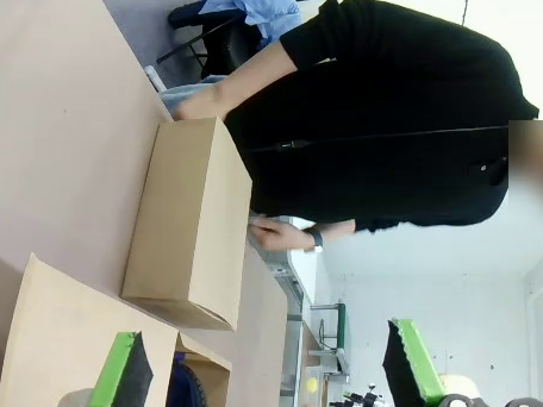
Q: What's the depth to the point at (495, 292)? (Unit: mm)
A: That's 4103mm.
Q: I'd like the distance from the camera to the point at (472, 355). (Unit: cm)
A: Its depth is about 376.9cm.
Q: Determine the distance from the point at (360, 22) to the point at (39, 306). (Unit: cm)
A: Somewhere around 66.2cm.
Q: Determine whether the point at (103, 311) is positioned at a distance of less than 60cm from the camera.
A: Yes.
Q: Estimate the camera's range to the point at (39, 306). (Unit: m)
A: Roughly 0.262m.
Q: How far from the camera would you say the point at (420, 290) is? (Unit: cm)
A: About 429.9cm.
